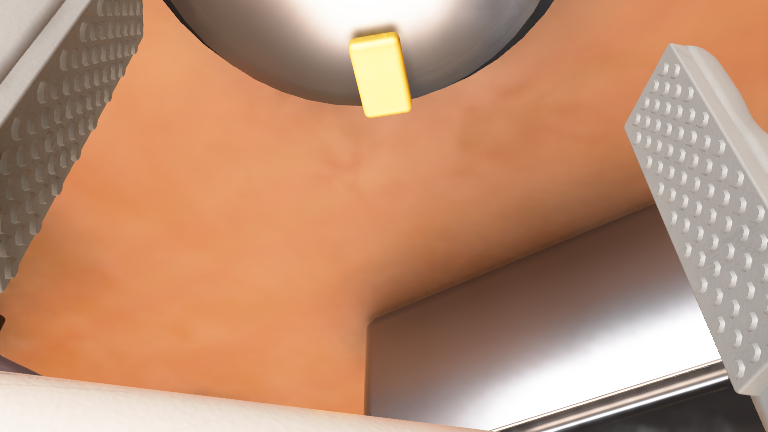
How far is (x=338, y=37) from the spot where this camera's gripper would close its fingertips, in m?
0.078

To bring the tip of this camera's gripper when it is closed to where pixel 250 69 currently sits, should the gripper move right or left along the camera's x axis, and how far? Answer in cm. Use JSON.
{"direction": "left", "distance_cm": 4.9}

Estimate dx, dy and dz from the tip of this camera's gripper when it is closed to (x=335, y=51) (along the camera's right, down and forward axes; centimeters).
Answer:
(-2.0, -1.6, 7.7)

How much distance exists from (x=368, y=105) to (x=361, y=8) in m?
0.032

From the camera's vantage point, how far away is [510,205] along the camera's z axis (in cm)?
32.7

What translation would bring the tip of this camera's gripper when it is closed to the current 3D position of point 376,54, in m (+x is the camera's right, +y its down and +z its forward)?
(-0.007, -0.014, 0.071)

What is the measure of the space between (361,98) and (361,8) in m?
0.030

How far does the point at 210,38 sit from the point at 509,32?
3.76 inches

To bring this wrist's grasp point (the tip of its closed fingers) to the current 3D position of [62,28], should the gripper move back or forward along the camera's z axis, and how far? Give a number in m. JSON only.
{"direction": "back", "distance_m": 0.042}

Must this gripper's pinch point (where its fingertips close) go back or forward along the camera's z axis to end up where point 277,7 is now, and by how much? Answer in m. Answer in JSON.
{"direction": "forward", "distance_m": 0.066}

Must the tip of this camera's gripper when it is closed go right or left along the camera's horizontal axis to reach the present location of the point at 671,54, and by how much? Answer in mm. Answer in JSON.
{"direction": "right", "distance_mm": 54}

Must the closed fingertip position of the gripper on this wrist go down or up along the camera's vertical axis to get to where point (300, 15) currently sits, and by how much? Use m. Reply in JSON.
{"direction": "up", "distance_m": 0.025}

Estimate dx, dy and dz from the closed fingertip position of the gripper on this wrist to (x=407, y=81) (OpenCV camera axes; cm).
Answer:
(0.3, -0.7, 8.0)

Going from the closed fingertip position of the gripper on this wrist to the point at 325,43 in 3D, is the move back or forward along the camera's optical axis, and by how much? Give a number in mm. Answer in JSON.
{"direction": "forward", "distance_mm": 75}

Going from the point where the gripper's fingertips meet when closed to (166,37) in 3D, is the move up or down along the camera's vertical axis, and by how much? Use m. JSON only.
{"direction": "up", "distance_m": 0.033}

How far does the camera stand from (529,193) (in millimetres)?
321

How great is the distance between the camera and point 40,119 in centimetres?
9.2

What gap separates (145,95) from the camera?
286mm

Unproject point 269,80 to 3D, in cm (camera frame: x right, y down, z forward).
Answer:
(-3.8, -4.5, 23.2)

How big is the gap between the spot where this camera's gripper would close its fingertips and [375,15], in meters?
0.072
